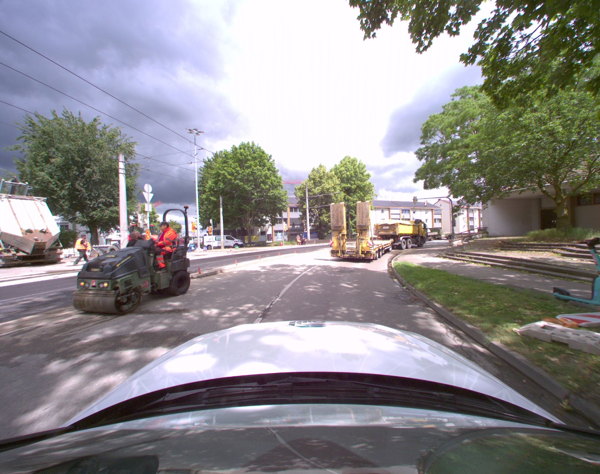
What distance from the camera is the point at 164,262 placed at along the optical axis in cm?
575

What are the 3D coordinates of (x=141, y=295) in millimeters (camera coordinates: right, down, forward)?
(-3593, 1301, 4944)

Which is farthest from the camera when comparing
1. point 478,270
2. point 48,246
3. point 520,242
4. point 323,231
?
point 323,231

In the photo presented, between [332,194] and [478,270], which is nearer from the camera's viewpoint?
[478,270]

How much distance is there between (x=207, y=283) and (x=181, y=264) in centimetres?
153

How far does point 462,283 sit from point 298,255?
43.1 ft

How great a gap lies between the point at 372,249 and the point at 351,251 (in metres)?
1.18

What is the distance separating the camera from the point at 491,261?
9523mm

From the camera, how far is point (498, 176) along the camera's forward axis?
489 inches

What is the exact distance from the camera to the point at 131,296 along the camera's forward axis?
15.5 feet

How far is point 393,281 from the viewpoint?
7544 mm

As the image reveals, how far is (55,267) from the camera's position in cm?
1247

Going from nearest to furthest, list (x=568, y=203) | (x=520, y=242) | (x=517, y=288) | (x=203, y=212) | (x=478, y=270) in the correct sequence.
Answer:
(x=517, y=288) < (x=478, y=270) < (x=520, y=242) < (x=568, y=203) < (x=203, y=212)

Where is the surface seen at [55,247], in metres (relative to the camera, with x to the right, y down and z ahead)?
(-15.36, 0.73, 13.89)

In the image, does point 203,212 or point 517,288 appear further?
point 203,212

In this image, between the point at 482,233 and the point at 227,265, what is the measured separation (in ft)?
75.9

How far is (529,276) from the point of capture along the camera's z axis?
22.1 ft

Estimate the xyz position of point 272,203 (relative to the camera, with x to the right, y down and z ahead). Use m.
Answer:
(-4.47, -4.39, 31.29)

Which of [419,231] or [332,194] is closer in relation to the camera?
[419,231]

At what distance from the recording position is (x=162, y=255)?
573 centimetres

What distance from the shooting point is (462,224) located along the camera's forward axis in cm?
6976

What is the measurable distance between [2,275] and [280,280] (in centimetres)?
1229

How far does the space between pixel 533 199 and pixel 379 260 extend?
68.8ft
